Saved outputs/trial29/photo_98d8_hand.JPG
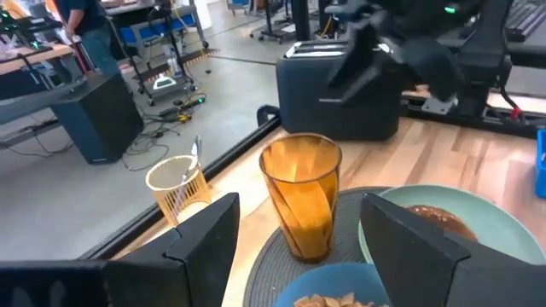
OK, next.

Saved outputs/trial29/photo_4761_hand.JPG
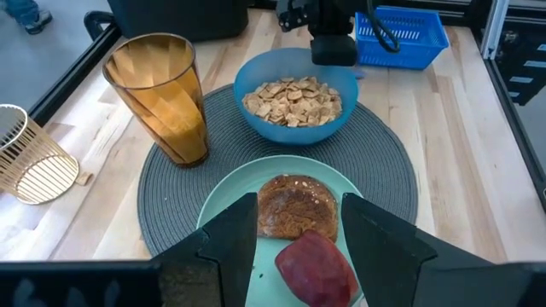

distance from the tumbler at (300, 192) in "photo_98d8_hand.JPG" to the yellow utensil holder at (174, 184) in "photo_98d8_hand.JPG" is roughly 218 mm
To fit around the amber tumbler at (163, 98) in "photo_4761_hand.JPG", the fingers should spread 78 mm.
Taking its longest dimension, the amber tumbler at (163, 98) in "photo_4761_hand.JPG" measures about 135 mm.
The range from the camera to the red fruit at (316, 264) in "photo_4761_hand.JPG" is 259 mm.
